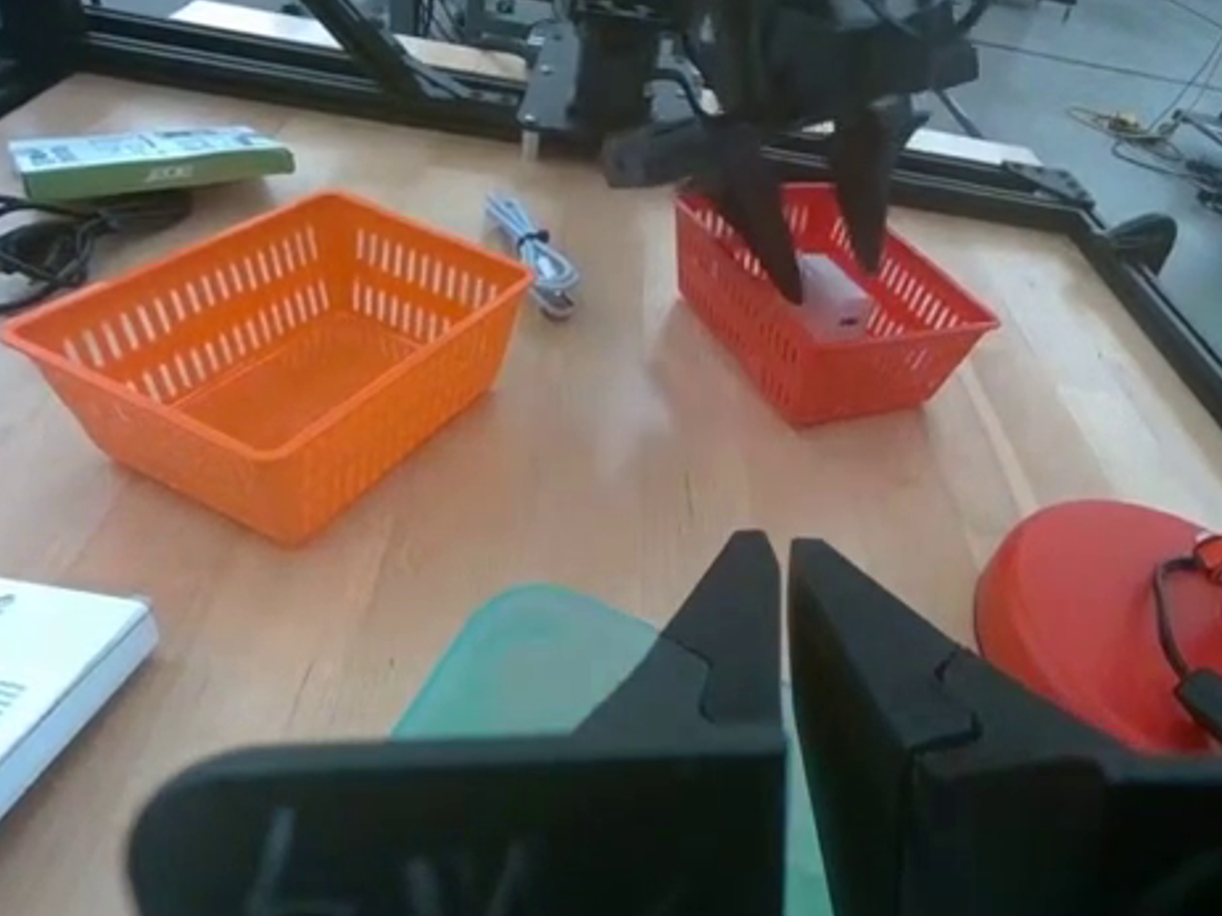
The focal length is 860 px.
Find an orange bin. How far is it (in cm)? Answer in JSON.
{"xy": [257, 368], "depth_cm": 36.5}
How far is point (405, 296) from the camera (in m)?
0.389
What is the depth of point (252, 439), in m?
0.334
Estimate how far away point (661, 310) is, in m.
0.474
